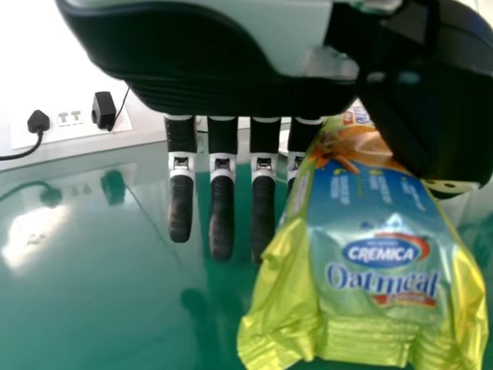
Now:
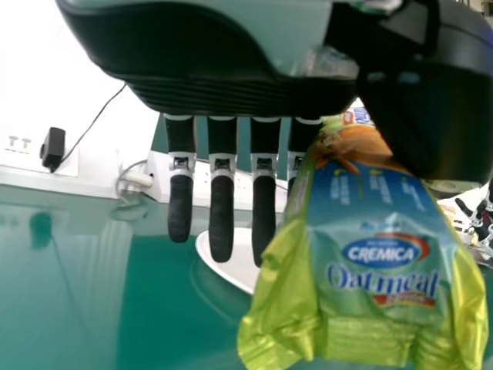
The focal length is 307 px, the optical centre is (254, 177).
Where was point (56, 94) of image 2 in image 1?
[89, 64]
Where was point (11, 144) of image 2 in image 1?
[63, 121]
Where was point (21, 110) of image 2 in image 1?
[62, 89]
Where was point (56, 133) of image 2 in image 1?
[102, 96]
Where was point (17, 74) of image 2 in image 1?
[47, 59]
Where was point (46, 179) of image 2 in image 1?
[105, 139]
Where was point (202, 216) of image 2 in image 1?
hidden
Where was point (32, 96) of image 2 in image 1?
[68, 73]
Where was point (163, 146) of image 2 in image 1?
hidden
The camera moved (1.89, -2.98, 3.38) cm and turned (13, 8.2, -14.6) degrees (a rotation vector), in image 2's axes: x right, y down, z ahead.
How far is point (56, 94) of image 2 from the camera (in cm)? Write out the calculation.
In image 1: (89, 64)
Lens distortion: too large to triangulate
Depth by eye: about 43.0 cm
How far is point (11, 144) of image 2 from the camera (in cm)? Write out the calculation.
In image 1: (63, 121)
Lens distortion: too large to triangulate
Depth by eye: about 35.6 cm
